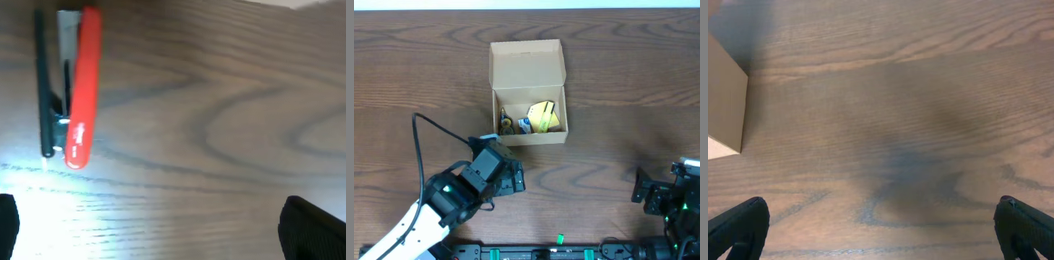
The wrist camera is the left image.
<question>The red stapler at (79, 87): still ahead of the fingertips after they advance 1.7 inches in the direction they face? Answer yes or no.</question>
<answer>yes</answer>
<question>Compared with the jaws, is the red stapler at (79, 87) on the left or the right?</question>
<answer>left</answer>
